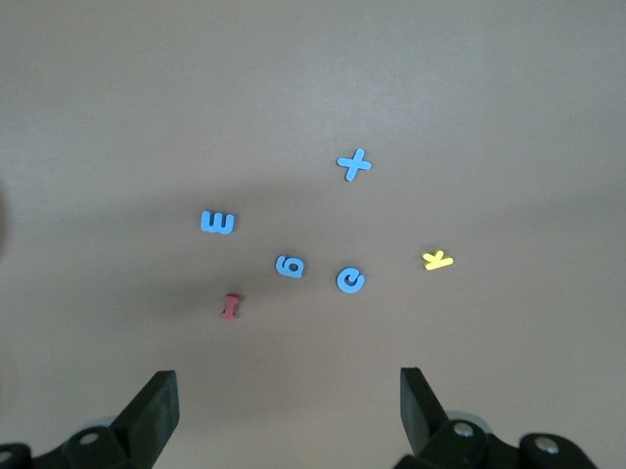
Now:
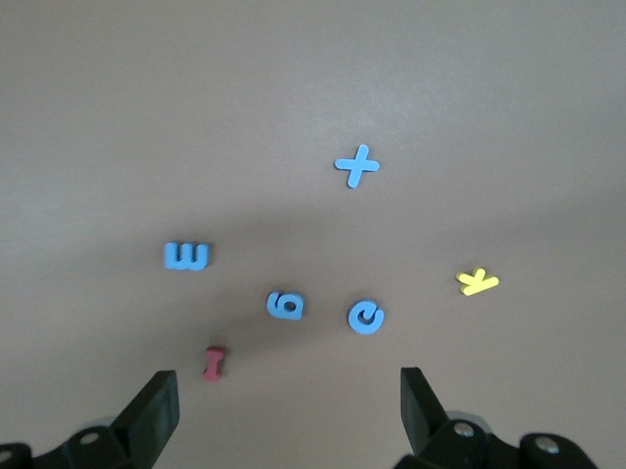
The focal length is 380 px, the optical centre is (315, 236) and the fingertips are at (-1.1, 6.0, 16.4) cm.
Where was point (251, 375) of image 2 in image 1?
[259, 318]
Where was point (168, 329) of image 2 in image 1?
[198, 278]
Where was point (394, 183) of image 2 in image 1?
[381, 179]
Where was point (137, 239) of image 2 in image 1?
[180, 206]
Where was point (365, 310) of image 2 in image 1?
[350, 275]
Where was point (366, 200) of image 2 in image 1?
[358, 191]
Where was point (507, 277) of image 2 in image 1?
[459, 259]
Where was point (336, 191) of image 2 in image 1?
[336, 182]
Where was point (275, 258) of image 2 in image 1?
[285, 229]
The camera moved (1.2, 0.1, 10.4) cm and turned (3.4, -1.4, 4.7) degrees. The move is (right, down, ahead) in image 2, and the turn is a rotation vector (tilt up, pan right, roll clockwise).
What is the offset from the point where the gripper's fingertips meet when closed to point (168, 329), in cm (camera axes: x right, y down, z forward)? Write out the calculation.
In image 1: (198, 278)
Lens distortion: small
Corrected for the turn = (198, 278) rotated by (-3.4, 1.4, -4.7) degrees = (212, 310)
Disparity in x = 212 - 168 = 44 px
Pixels from centre = 212 - 315 = -103 px
Depth = (focal length * move right - pixels from centre * move ahead) / disparity = (380 * 1.2 - (-103) * 10.4) / 44 = (456 - (-1071.2)) / 44 = 1527.2 / 44 = 34.7 cm
Right of the camera ≈ -13.5 cm
Down from the camera ≈ 8.7 cm
From the fingertips = (right, down, depth) - fingertips = (-13.5, 8.7, 34.7) - (-1.1, 6.0, 16.4) = (-12.4, 2.7, 18.3) cm
Would the fingertips close on that exact spot? no
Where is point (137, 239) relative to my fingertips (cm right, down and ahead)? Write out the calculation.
In image 1: (180, 206)
Lens distortion: small
Corrected for the turn = (180, 206) rotated by (-3.4, 1.4, -4.7) degrees = (190, 239)
Disparity in x = 190 - 137 = 53 px
Pixels from centre = 190 - 315 = -125 px
Depth = (focal length * move right - pixels from centre * move ahead) / disparity = (380 * 1.2 - (-125) * 10.4) / 53 = (456 - (-1300)) / 53 = 1756 / 53 = 33.1 cm
Right of the camera = (x - centre x) * depth / focal length = (137 - 315) * 33.1 / 380 = -15.5 cm
Down from the camera = (y - centre y) * depth / focal length = (239 - 236) * 33.1 / 380 = 0.3 cm
From the fingertips = (right, down, depth) - fingertips = (-15.5, 0.3, 33.1) - (-1.1, 6.0, 16.4) = (-14.4, -5.7, 16.7) cm
Would the fingertips close on that exact spot? no
